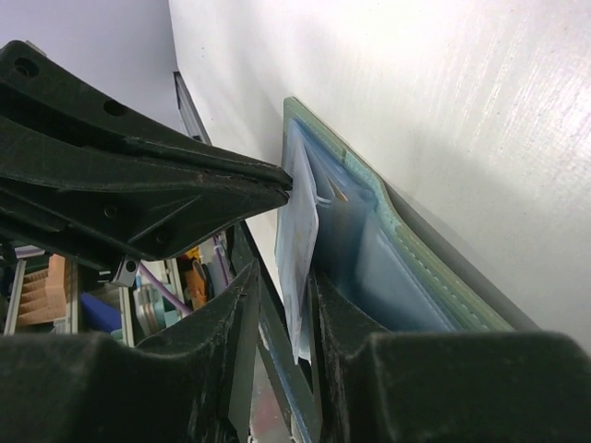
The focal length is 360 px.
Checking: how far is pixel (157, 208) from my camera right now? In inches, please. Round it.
Close to 6 inches.
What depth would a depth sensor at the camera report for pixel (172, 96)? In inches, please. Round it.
Looks like 27 inches.
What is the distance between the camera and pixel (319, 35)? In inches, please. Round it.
Somewhere near 5 inches.
